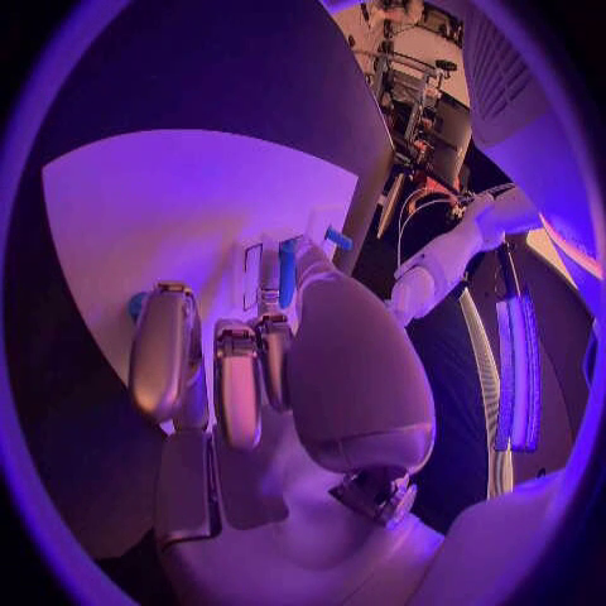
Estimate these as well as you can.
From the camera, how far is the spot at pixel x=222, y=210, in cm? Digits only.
10.5
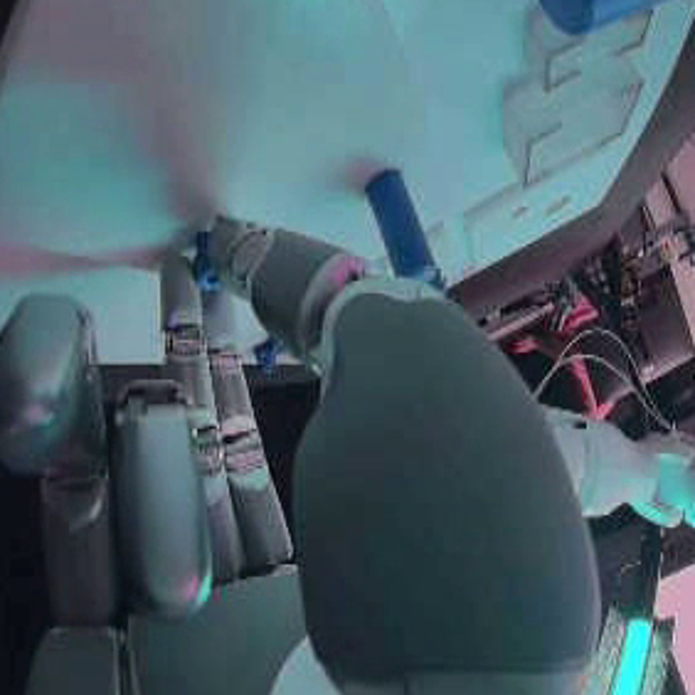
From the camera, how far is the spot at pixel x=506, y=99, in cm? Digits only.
12.9
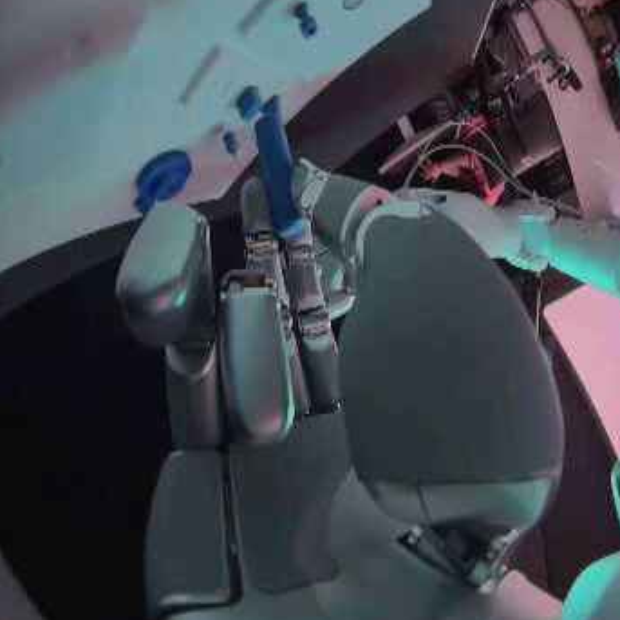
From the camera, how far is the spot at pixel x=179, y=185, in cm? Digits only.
23.9
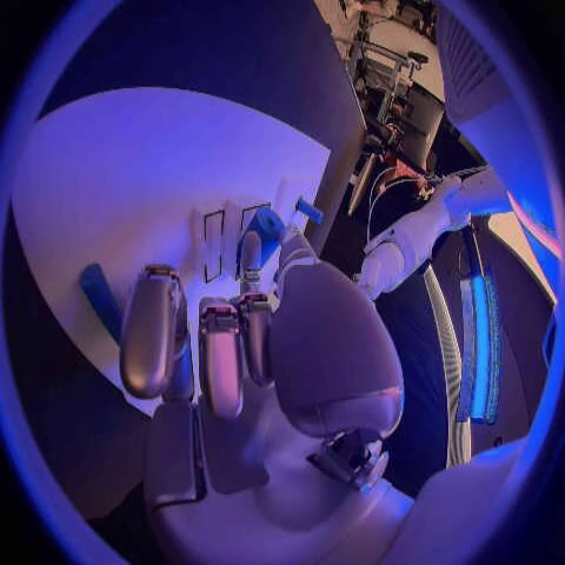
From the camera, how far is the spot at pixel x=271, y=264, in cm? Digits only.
27.7
